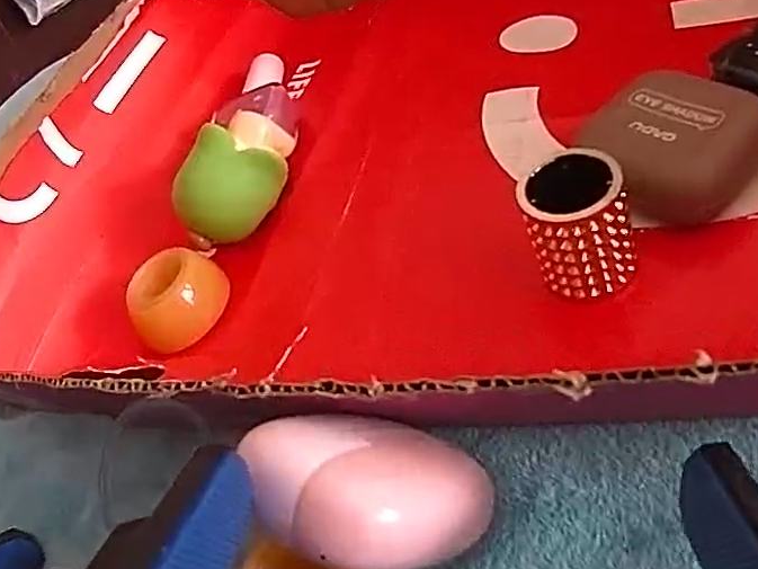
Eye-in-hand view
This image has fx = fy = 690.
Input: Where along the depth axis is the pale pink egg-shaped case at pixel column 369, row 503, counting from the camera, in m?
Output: 0.113m
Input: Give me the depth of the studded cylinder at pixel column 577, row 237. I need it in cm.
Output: 15.3cm
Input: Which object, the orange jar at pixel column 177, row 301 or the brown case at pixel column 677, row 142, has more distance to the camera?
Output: the orange jar
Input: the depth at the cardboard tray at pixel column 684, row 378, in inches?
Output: 4.1in
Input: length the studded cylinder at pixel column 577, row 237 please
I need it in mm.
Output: 36mm
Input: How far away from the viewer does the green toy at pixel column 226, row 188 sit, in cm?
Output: 22.1cm
